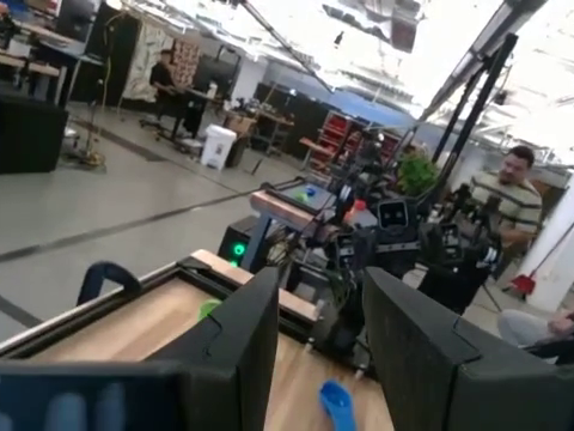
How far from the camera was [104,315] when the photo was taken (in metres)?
0.619

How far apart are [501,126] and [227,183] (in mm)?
3752

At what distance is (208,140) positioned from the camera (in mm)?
5595

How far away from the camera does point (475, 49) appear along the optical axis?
3.217 metres

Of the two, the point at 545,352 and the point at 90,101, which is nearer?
the point at 545,352

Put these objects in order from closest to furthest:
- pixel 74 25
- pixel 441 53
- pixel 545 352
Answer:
pixel 545 352
pixel 74 25
pixel 441 53

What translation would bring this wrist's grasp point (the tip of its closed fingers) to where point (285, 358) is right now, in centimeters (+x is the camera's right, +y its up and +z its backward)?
(-1.4, -23.9, -59.0)

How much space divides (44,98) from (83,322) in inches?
145.53

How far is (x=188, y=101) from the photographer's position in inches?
231.77

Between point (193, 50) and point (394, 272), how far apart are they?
5.796 meters

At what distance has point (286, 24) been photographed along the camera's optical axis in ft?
17.745

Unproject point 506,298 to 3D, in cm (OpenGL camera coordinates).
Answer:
(279.7, -105.9, -487.1)

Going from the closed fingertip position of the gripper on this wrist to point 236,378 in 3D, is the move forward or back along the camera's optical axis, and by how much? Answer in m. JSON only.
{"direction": "back", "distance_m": 0.054}

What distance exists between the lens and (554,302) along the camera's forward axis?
4716mm

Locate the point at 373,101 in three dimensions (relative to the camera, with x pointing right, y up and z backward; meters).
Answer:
(1.196, 1.577, -5.344)

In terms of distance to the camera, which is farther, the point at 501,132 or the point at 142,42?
the point at 142,42

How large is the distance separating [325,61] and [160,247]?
374.6 cm

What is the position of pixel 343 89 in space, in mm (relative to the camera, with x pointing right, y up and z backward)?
(795, 1766, -5424)

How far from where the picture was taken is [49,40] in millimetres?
3677

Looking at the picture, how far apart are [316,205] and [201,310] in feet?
4.818

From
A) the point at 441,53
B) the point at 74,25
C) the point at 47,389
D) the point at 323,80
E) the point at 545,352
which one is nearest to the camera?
the point at 47,389

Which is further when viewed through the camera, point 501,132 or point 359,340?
point 501,132

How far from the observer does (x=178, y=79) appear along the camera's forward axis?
5.654m

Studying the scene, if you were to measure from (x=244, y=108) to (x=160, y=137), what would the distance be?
141.0 cm

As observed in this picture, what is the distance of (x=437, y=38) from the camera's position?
15.758 feet

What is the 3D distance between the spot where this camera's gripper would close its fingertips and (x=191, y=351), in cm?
5.5

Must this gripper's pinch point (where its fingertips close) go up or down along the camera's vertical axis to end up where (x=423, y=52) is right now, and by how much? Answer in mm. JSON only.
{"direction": "up", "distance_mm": 2118}
